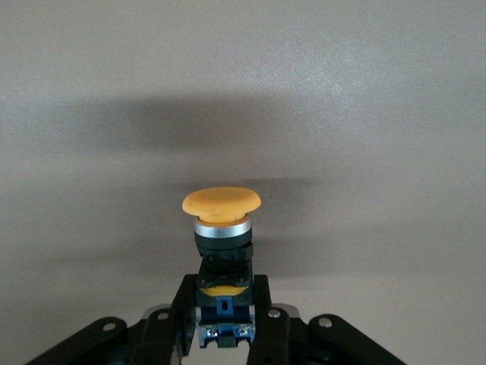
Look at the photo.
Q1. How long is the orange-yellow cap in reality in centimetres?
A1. 3.9 cm

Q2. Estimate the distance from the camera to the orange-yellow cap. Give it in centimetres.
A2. 14.4 cm

